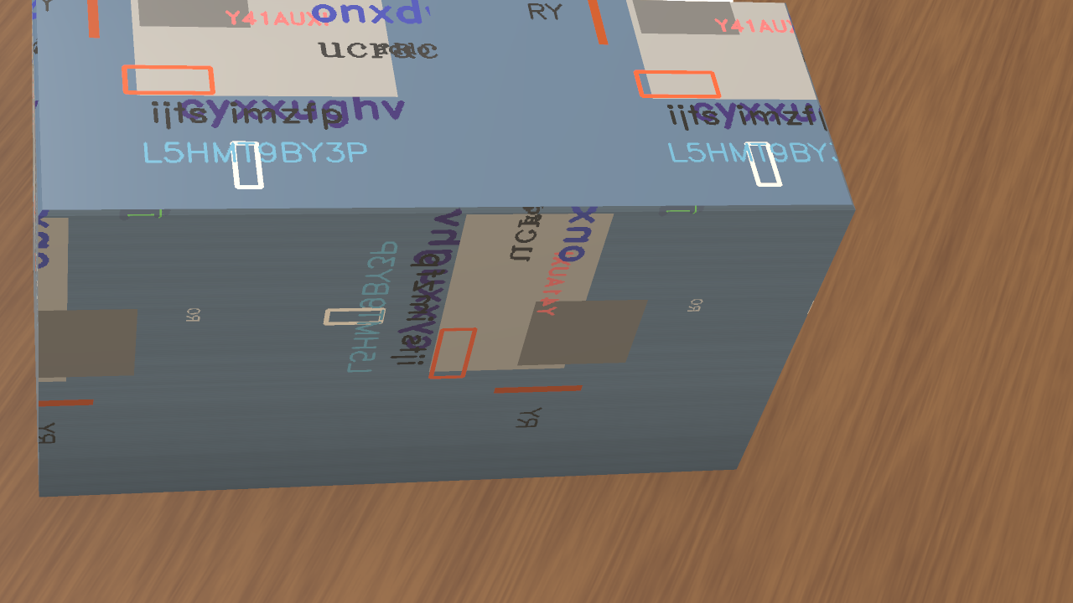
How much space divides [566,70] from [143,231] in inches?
3.77

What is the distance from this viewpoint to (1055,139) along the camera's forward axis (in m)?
0.587

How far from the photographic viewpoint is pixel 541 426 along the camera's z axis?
465 mm

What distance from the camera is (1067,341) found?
54.0 cm

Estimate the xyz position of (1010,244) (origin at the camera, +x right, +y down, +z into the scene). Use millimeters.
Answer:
(128, -15, 558)

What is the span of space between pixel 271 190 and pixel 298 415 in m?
0.069

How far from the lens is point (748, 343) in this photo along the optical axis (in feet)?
1.484

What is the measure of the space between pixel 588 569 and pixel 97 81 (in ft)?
0.513

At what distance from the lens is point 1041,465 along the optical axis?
0.512m

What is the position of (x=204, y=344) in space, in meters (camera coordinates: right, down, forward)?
(-0.067, 0.009, 0.420)

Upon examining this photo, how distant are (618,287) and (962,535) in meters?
0.122

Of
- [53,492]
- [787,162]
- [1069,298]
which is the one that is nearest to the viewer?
[787,162]

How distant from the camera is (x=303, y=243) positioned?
0.400 meters

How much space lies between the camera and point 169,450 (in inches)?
17.63

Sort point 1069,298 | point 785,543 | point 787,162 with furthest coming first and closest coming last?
1. point 1069,298
2. point 785,543
3. point 787,162

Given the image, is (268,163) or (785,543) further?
(785,543)

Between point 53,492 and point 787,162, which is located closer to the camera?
point 787,162

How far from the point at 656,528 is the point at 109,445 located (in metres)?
0.126

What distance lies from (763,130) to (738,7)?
37 millimetres

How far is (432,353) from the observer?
0.436 m

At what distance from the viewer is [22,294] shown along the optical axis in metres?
0.488

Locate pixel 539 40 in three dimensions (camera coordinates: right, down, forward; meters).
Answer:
(0.001, -0.055, 0.434)
